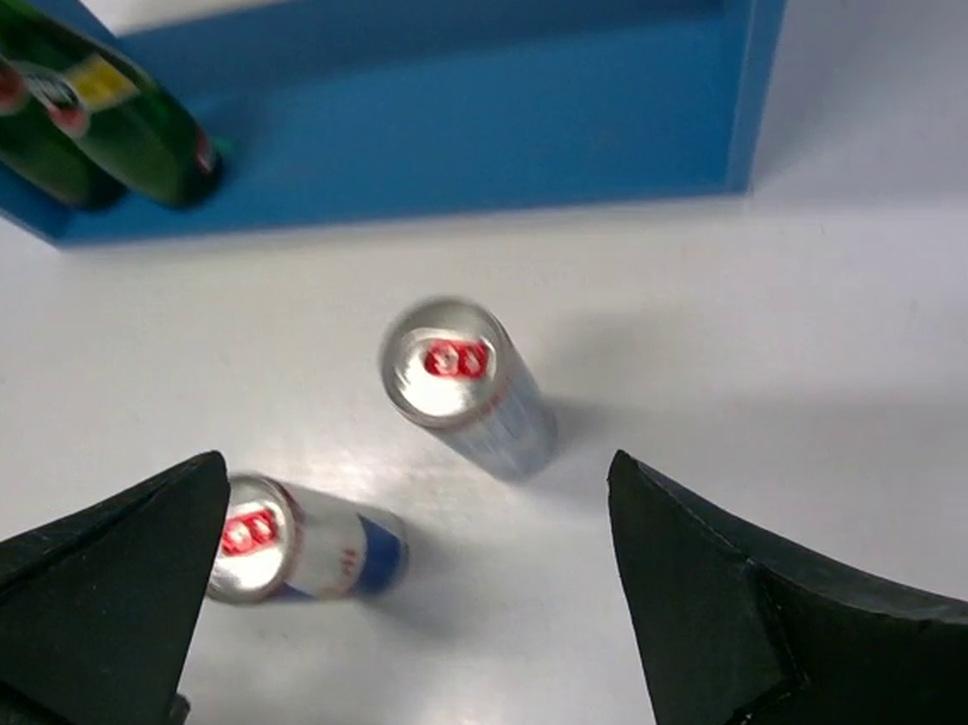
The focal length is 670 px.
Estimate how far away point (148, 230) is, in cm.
49.7
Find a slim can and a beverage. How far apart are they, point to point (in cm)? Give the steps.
Slim can: pixel (294, 542), depth ≈ 25.7 cm
Beverage: pixel (102, 101), depth ≈ 38.9 cm
Difference in the image plane ≈ 27.0 cm
Depth difference = 38.9 - 25.7 = 13.2 cm
Total distance = sqrt(difference in the image plane^2 + depth difference^2) = sqrt(27.0^2 + 13.2^2) = 30.1 cm
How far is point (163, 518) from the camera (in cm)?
11.7
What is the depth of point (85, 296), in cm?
51.3
